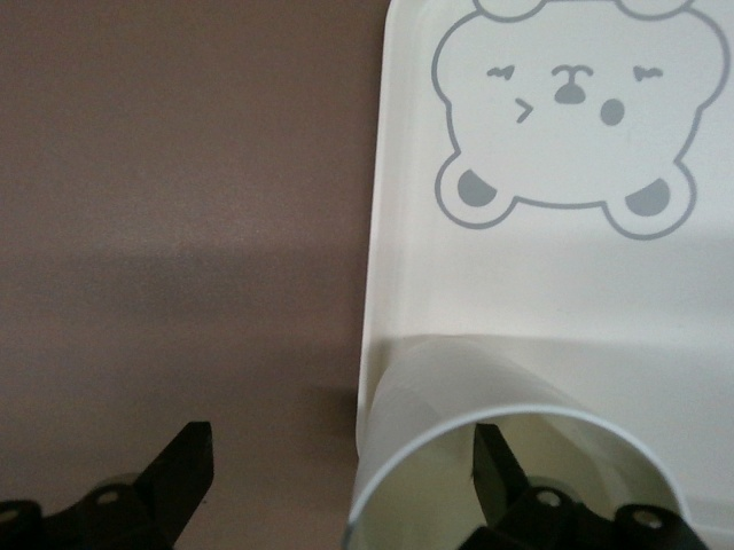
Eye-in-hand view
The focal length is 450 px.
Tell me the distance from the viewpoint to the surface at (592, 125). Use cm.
16.4 centimeters
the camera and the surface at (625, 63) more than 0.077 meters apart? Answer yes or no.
yes
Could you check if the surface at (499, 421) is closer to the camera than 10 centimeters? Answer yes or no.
no
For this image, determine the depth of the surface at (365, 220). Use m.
0.186 meters
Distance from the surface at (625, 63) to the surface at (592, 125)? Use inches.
0.9 inches
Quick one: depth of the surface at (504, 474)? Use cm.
11.7 centimeters
